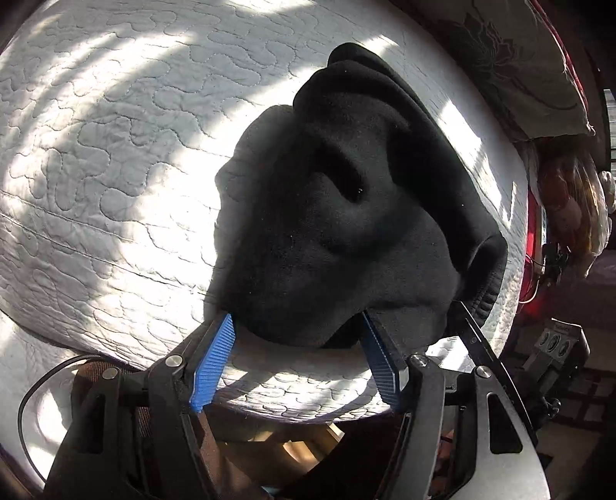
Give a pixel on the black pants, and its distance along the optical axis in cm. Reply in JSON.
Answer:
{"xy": [358, 208], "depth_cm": 11.2}

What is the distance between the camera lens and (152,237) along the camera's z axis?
0.10m

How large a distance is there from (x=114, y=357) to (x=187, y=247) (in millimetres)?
109

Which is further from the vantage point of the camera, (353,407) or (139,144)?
(353,407)

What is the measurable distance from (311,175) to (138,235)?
9.1 centimetres

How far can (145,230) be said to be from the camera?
0.10 m

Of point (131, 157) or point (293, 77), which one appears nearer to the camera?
point (131, 157)

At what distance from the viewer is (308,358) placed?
0.511ft

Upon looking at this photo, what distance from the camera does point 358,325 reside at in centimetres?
12.1

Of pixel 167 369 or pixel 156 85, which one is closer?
pixel 167 369

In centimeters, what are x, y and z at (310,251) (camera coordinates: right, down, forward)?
(0.7, 0.0, 11.1)

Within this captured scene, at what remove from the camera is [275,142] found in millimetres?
122

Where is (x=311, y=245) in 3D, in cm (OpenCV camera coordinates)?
(0.7, -0.3, 11.0)

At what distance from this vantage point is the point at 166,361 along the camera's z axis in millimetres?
70

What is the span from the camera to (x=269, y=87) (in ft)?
0.39

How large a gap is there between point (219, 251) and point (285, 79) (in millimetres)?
113

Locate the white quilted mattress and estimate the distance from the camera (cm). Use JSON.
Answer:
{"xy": [116, 173], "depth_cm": 8.9}

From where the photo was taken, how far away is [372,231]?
0.12 meters

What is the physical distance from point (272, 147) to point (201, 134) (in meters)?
0.04
